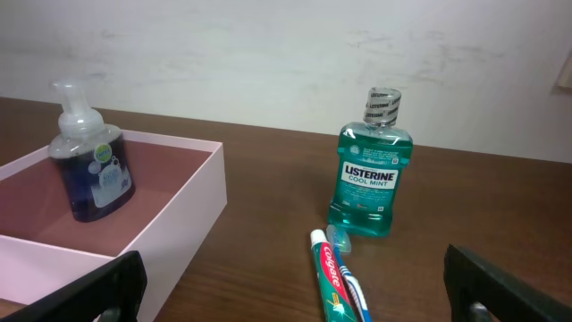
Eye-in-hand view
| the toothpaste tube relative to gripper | 43 millimetres right / 149 millimetres down / 122 millimetres forward |
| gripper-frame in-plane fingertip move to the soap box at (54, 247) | 162 millimetres left / 69 millimetres down |
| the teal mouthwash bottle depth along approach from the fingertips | 206 millimetres |
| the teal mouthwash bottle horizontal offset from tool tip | 94 millimetres right |
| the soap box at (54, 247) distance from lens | 203 millimetres |
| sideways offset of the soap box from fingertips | 162 millimetres left |
